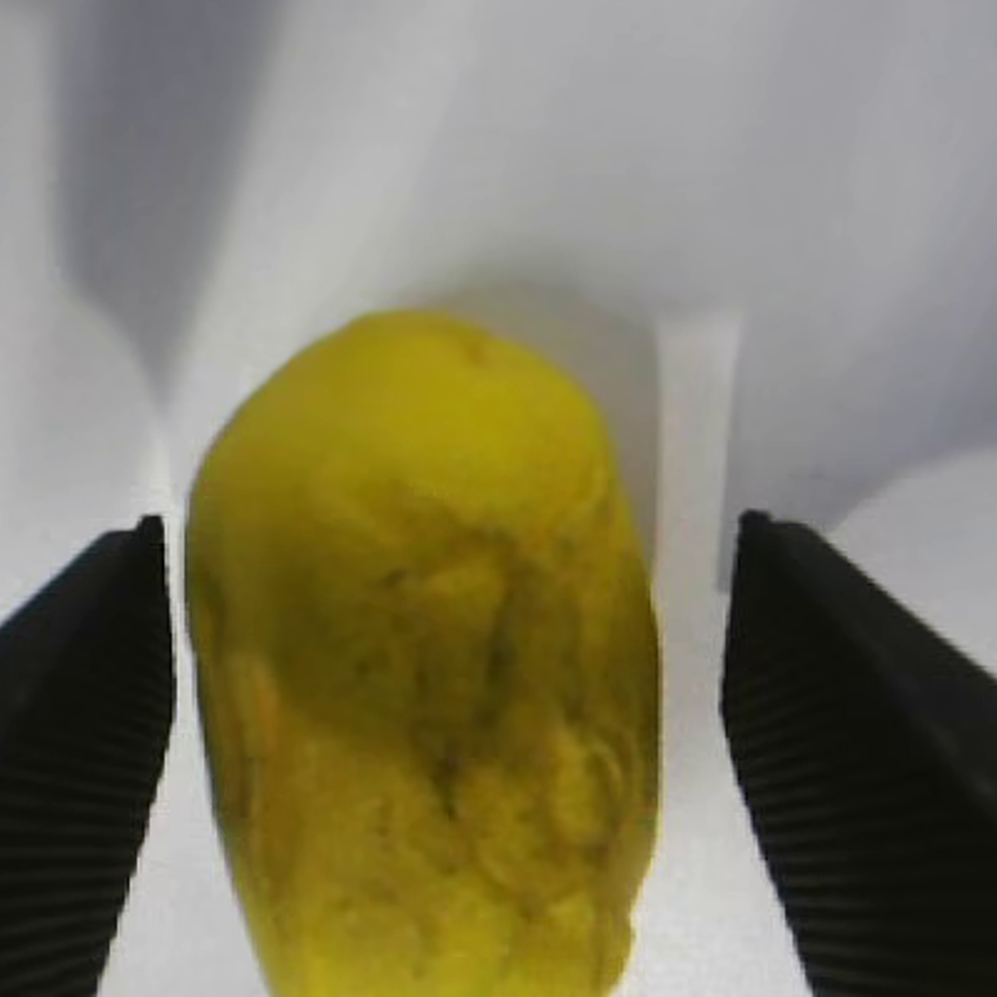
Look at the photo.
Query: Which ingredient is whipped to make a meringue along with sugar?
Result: Egg whites
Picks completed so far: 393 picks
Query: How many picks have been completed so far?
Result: So far, 393 picks have been completed.
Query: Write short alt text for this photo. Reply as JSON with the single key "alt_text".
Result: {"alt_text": "A yellow object with dark, mottled patches sits between two black ridged gripper jaws against a pale background."}
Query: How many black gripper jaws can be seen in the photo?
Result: Two
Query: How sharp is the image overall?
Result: The image is rather soft and low in detail, with a blurry background.
